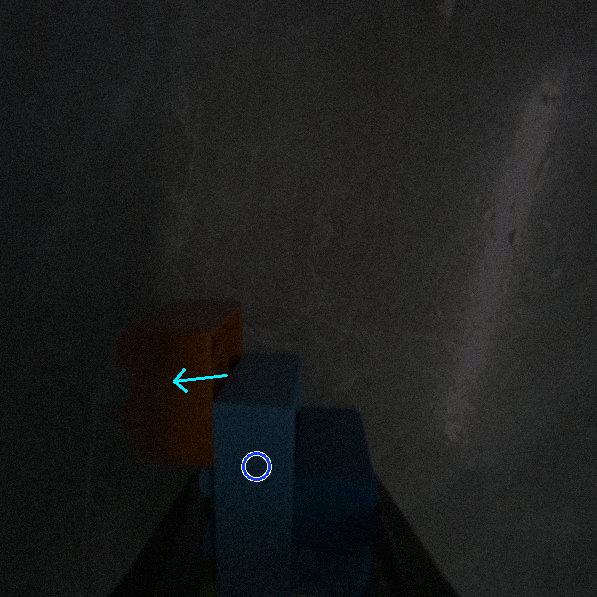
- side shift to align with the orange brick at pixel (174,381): 2.8 centimeters left
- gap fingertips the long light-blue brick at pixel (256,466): 2.7 centimeters
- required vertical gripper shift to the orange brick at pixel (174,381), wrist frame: 3.5 centimeters up
